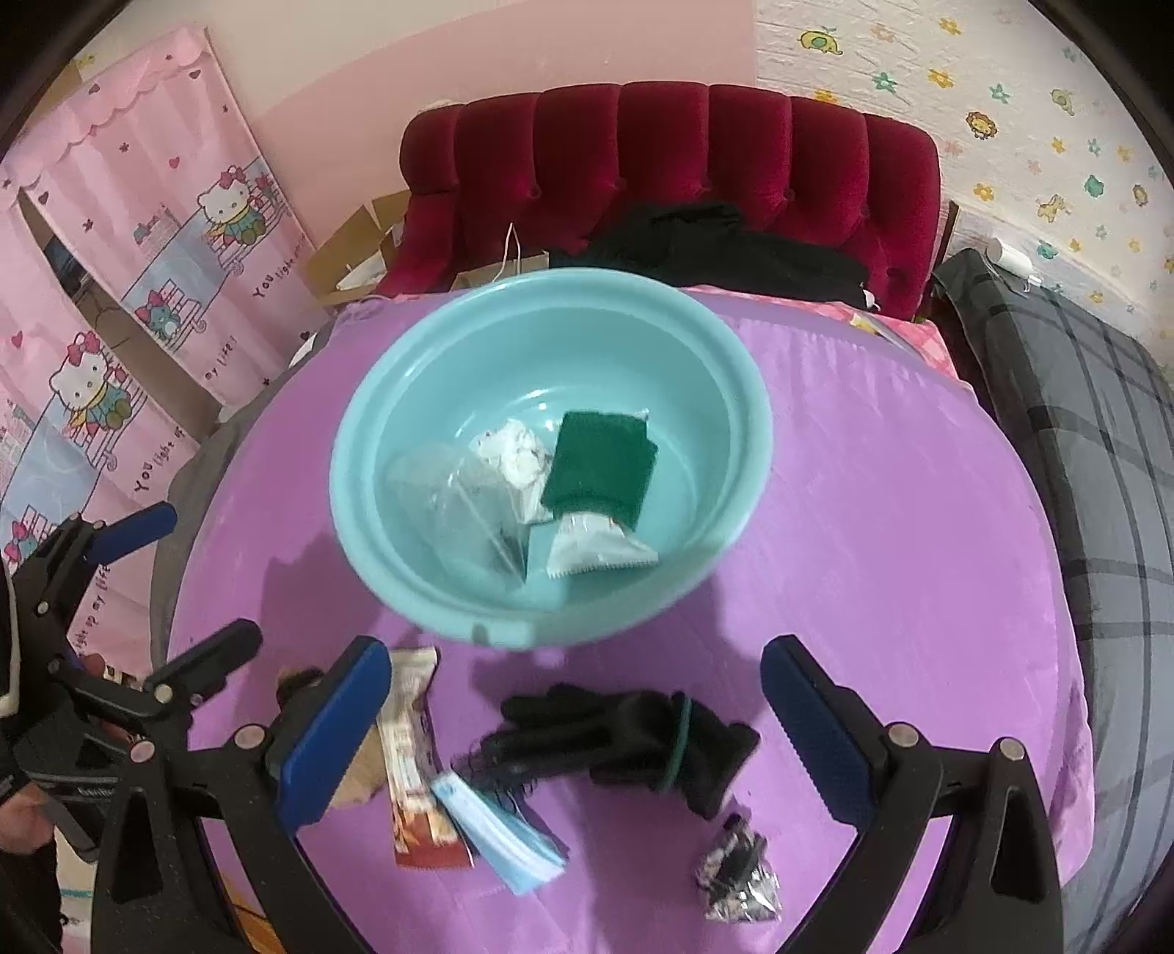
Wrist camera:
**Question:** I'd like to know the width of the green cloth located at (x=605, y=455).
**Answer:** Something like 64 mm.

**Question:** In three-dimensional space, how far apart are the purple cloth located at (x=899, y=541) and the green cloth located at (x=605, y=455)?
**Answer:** roughly 223 mm

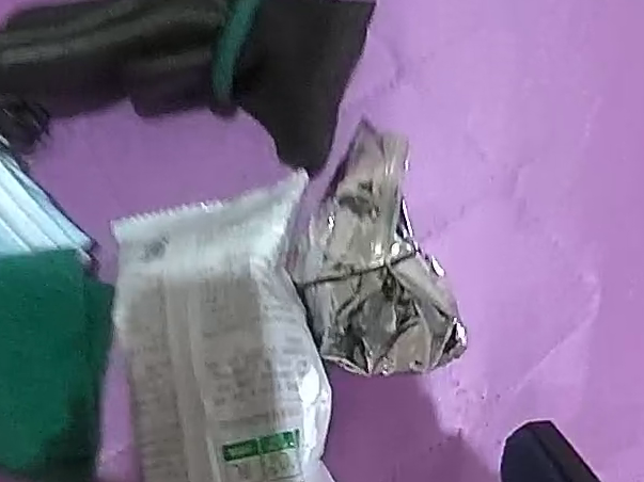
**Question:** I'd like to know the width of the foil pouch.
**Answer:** Something like 39 mm.

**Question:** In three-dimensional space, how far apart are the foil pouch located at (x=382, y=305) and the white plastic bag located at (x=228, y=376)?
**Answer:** roughly 50 mm

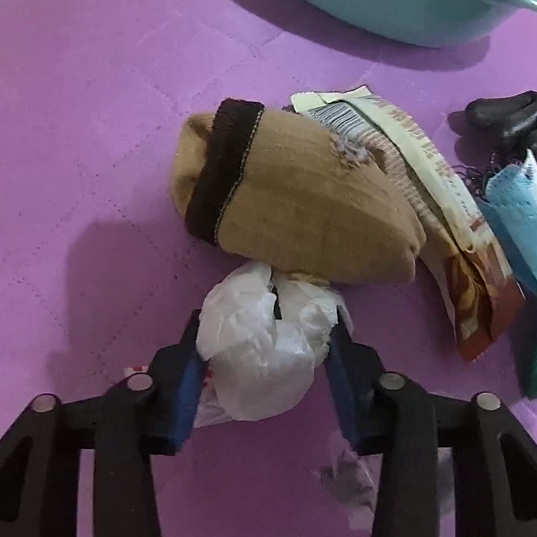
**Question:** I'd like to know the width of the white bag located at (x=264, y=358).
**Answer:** Something like 43 mm.

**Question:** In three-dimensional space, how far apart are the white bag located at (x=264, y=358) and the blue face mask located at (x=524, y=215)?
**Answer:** roughly 138 mm

